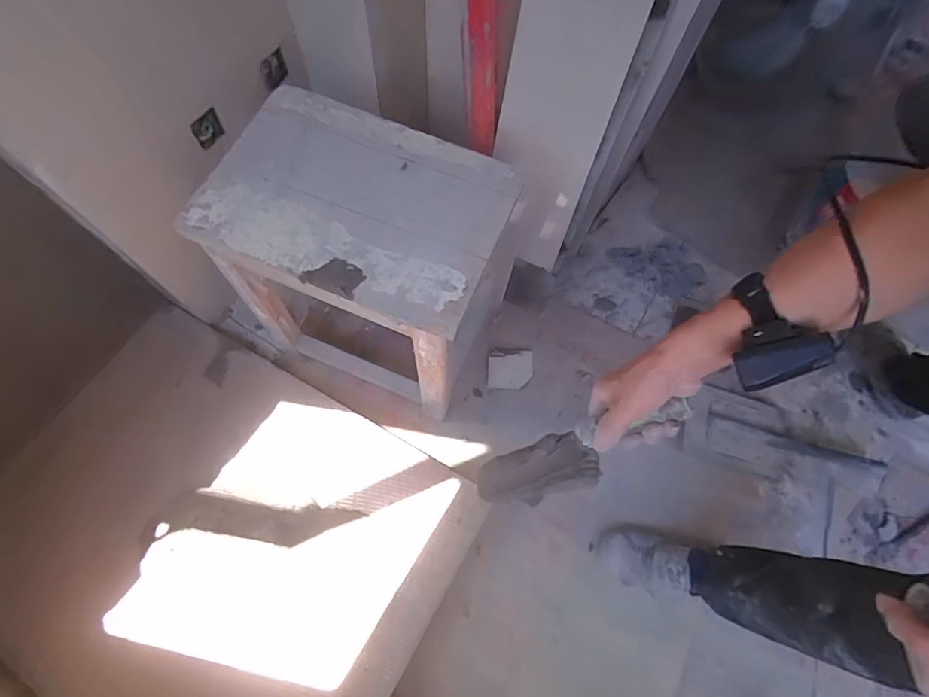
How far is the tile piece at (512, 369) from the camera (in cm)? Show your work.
Edge pixels: (486, 369), (533, 369)
Physical size ≈ 9.5 cm
Size in pixels = 533 - 486 = 47 px
Focal length ≈ 480 px
Distance from the camera = focal length * physical size / size in pixels = 480 * 9.5 / 47 = 97.0 cm
